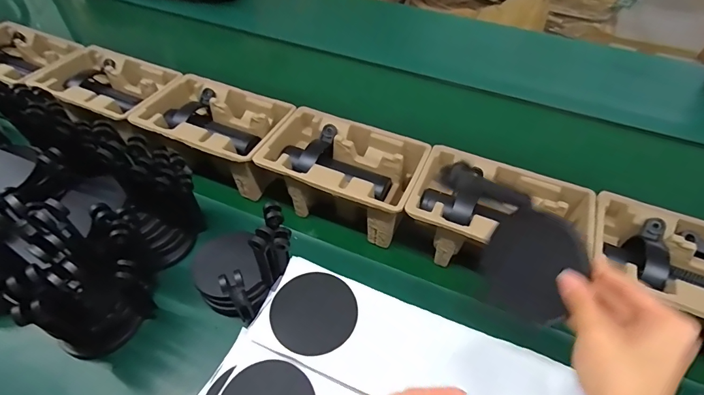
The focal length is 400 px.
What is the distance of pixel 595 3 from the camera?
5.625ft

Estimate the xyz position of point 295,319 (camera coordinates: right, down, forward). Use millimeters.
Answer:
(-62, 134, 435)

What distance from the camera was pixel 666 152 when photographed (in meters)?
0.931

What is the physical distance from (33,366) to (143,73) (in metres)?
0.495

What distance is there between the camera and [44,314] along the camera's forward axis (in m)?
0.380

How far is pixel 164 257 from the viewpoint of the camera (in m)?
0.553

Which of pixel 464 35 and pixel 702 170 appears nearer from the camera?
pixel 702 170

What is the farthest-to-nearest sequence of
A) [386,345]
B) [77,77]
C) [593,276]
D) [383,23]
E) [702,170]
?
[383,23]
[702,170]
[77,77]
[386,345]
[593,276]

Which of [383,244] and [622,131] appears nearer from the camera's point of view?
[383,244]

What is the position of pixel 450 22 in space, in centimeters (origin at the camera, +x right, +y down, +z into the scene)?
(40.9, -72.9, 164.3)

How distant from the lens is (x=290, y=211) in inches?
24.65

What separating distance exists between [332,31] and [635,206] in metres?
1.335

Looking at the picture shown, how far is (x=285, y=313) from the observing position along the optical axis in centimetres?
43.9

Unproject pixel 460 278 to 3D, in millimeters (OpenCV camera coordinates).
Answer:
(151, 114, 552)

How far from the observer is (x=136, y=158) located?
486 millimetres

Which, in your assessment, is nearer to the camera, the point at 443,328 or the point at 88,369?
the point at 443,328

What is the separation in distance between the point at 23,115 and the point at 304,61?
1.022 metres

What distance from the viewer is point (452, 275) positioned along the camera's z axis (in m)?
0.558

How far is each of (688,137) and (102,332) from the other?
3.788 feet

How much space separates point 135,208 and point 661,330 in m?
0.583

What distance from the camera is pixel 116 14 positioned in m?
1.205

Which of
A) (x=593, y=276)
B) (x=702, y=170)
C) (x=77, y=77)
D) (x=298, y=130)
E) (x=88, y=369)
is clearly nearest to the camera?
(x=593, y=276)

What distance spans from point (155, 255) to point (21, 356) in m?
0.190
